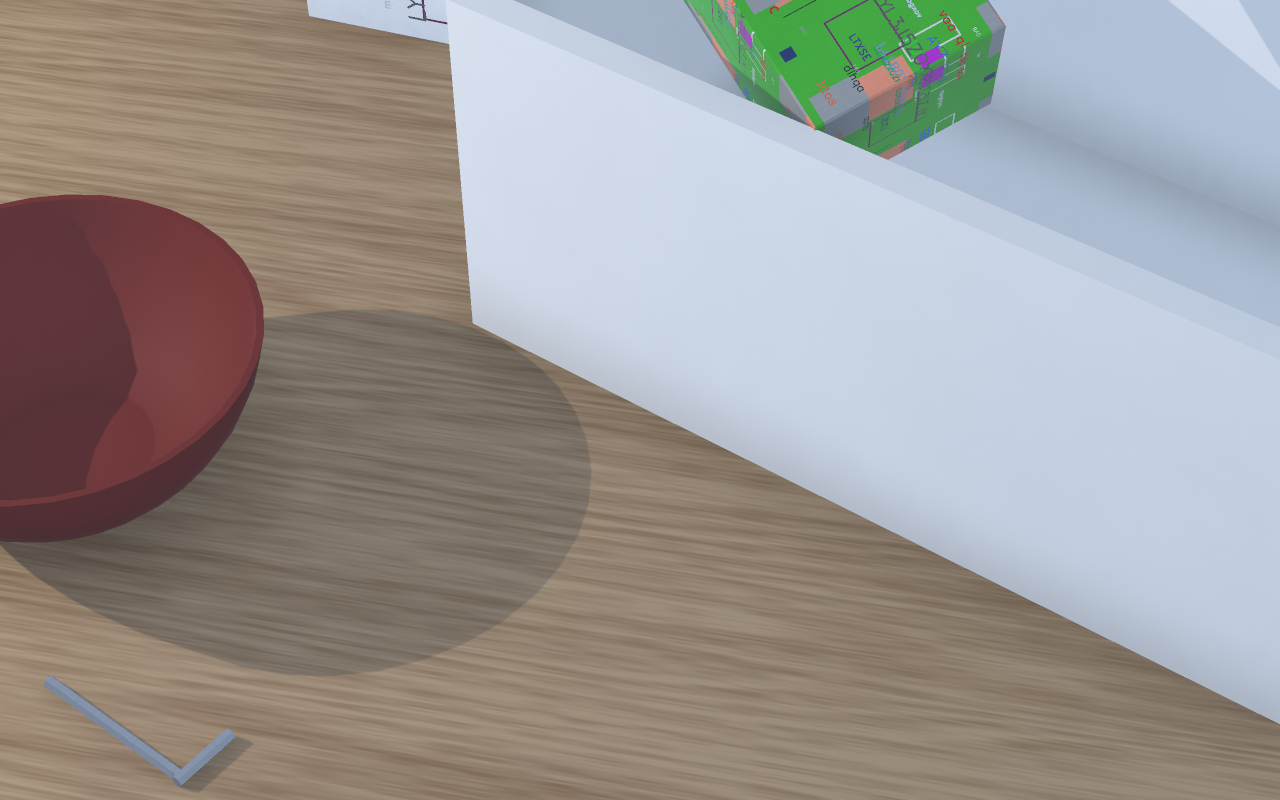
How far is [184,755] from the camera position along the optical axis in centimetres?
92.5

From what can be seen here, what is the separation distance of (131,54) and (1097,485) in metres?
0.545

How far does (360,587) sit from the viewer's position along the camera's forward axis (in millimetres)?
980

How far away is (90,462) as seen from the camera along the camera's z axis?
1.022 metres

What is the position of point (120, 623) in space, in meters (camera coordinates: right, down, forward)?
(-0.198, 0.085, 0.969)

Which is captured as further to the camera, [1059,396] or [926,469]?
[926,469]

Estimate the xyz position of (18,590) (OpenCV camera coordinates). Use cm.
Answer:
(-24.0, 7.4, 98.1)

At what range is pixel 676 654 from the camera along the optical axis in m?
0.954

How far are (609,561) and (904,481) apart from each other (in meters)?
0.118

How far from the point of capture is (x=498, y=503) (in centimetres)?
100.9

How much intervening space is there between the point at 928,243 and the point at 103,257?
0.365 m

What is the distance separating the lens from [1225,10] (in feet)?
3.478

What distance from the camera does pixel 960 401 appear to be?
924mm

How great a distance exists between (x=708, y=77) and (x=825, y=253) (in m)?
0.242

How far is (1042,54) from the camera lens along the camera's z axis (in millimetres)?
1134

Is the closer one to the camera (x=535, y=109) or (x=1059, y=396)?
(x=1059, y=396)

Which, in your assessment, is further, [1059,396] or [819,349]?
[819,349]

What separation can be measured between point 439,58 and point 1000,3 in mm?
268

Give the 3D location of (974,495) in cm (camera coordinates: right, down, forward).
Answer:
(12.5, 3.6, 95.2)

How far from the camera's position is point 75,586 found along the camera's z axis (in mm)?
982
